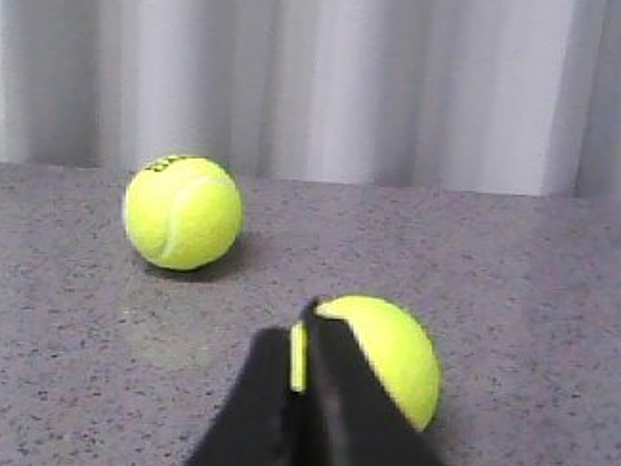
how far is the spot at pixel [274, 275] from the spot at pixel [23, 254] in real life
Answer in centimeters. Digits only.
15

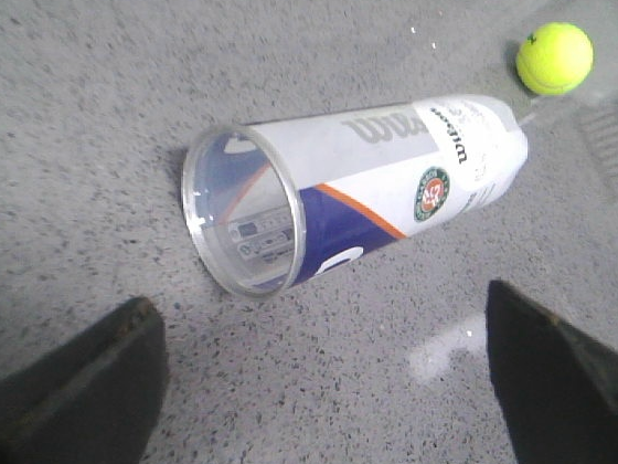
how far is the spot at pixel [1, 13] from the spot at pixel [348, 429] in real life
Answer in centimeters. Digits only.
24

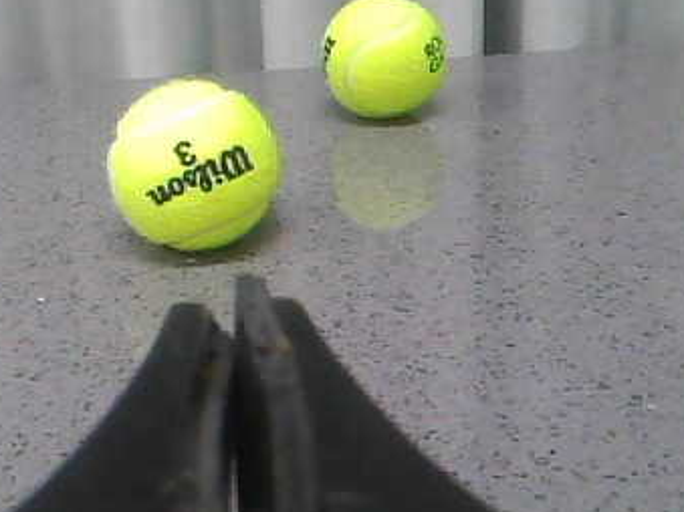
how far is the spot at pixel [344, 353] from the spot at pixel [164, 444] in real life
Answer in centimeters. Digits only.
24

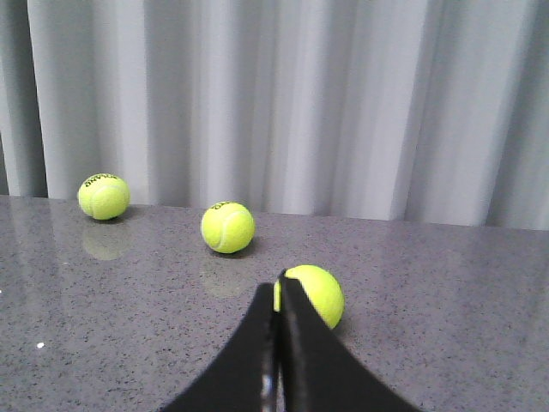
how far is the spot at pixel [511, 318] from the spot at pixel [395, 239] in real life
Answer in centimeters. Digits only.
20

